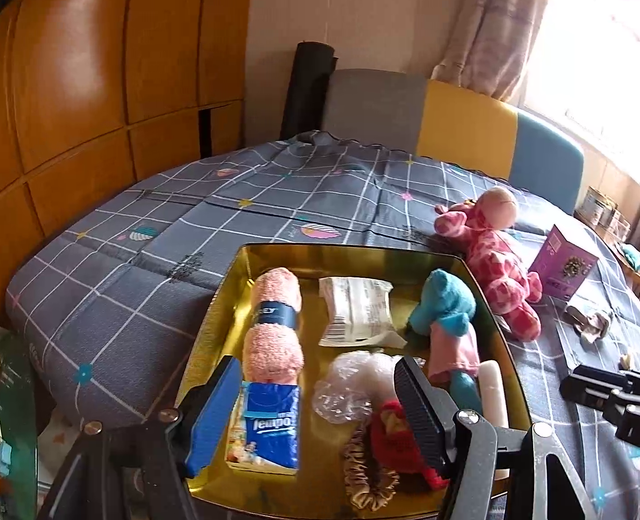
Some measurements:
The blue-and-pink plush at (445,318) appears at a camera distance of 9.0 in.
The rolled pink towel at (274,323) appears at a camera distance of 9.6 in.
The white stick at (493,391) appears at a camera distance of 6.5 in.
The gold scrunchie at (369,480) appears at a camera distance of 5.8 in.
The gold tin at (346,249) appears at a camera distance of 13.0 in.
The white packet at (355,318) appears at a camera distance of 10.1 in.
